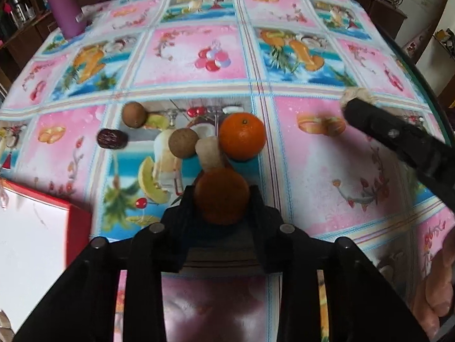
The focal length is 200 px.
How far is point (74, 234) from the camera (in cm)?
9.6
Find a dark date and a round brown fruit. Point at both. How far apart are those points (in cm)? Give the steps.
Dark date: at (112, 139), depth ≈ 14.3 cm
Round brown fruit: at (183, 143), depth ≈ 13.5 cm
Difference in the image plane ≈ 6.2 cm
Depth difference = 14.3 − 13.5 = 0.8 cm
Straight-line distance = √(difference in the image plane² + depth difference²) = √(6.2² + 0.8²) = 6.3 cm
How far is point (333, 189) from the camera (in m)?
0.13
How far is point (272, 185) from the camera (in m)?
0.14
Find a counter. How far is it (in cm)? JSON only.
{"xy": [210, 59], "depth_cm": 20.6}
